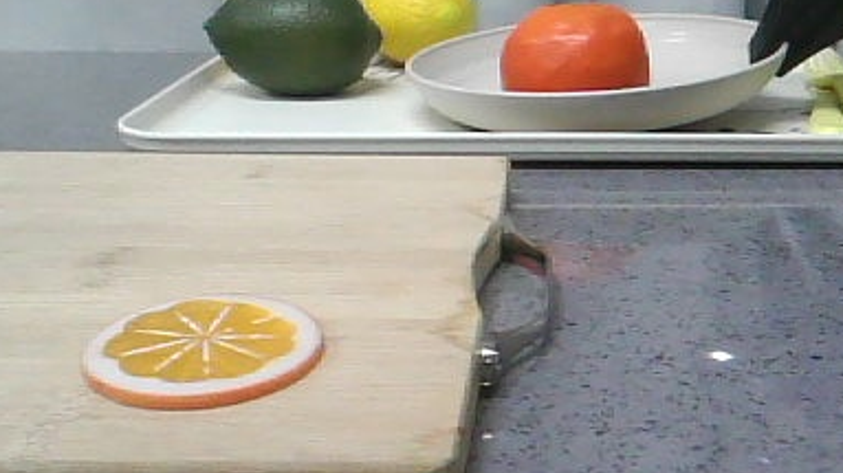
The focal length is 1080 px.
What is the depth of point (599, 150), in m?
0.481
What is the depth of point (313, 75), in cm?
58.1
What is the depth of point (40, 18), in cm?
75.5
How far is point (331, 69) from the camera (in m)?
0.583
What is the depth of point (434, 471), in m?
0.228
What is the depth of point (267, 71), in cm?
57.9
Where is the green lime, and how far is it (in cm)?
(274, 38), 57.2 cm
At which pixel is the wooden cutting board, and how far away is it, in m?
(139, 388), 0.248 m
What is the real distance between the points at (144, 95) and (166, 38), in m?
0.044
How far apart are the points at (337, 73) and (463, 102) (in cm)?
11.9
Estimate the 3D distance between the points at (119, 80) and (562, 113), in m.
0.422
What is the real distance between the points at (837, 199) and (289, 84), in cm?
29.7
